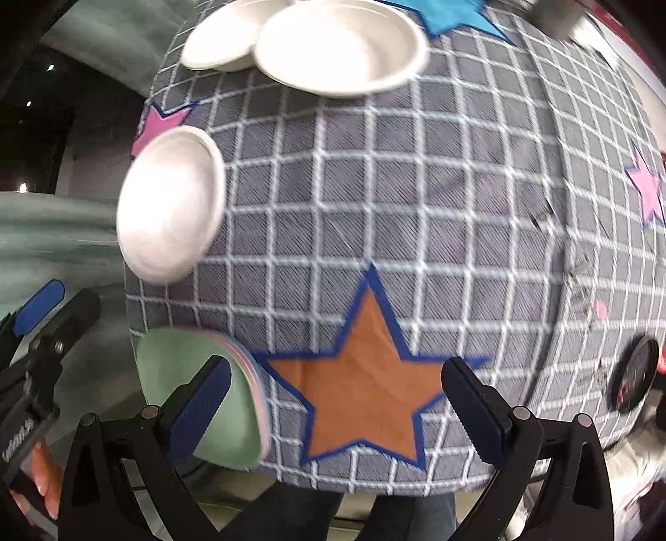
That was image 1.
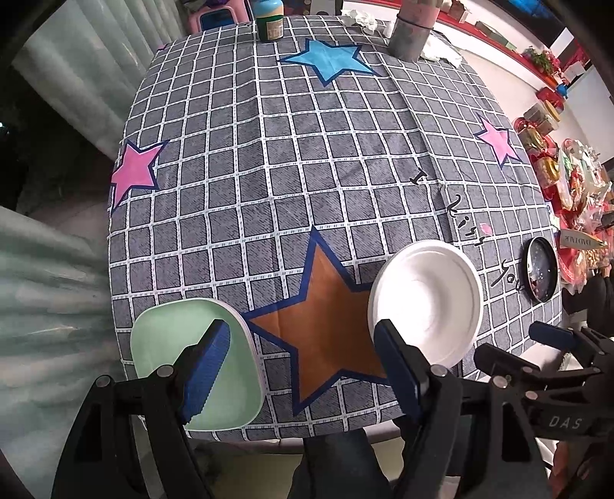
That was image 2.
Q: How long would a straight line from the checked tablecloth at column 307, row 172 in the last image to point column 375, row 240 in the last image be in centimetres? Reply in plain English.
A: About 10.8 centimetres apart.
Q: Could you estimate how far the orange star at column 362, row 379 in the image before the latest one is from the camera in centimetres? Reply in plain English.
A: The orange star at column 362, row 379 in the image before the latest one sits about 21.3 centimetres away.
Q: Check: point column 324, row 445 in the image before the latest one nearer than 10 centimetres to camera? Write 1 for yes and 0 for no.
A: 0
